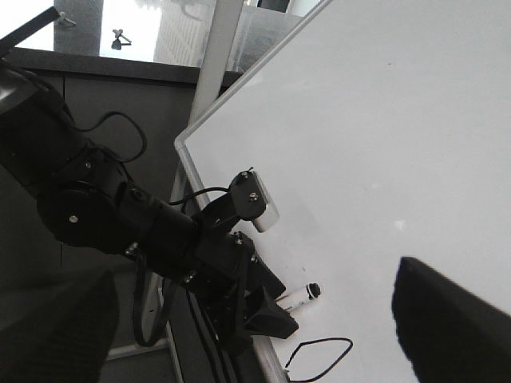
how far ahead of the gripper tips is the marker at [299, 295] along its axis around 0.246 m
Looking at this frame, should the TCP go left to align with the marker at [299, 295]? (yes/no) no
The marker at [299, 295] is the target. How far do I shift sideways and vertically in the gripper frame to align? 0.046 m to the right and 0.185 m down
